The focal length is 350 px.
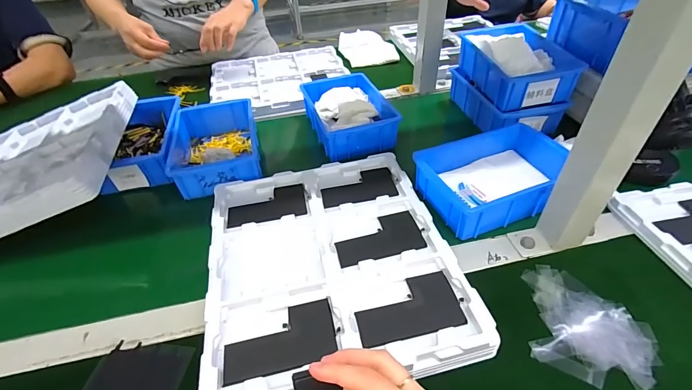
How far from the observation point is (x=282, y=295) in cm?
37.7

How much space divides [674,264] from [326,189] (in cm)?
42.7

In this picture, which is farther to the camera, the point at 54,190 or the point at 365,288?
the point at 54,190

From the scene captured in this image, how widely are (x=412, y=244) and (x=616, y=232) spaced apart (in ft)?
0.875

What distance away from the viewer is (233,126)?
0.667 meters

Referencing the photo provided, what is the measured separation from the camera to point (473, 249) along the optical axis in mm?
440

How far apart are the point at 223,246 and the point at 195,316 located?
85 millimetres

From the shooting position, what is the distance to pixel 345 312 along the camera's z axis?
0.355 m

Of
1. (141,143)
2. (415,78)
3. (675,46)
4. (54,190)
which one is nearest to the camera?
(675,46)

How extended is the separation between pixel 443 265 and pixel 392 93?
472 mm

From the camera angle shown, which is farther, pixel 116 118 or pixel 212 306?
pixel 116 118

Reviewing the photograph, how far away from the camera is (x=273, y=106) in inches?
28.50

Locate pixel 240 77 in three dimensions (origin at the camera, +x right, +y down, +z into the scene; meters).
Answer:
(-0.254, -0.280, 0.841)

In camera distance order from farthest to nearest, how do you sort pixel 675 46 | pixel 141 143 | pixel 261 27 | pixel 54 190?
pixel 261 27
pixel 141 143
pixel 54 190
pixel 675 46

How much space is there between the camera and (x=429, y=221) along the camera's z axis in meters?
0.440

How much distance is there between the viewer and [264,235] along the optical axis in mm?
444

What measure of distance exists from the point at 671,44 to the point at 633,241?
0.870ft

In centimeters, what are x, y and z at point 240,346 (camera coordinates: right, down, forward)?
(-10.2, 14.6, 33.9)

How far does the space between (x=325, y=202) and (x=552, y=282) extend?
291 millimetres

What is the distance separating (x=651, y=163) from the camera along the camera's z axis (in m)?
0.518

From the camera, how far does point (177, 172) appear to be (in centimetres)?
50.4

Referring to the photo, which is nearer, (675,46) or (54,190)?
(675,46)

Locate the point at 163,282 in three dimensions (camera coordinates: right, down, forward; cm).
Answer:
(-30.0, 14.4, 57.5)
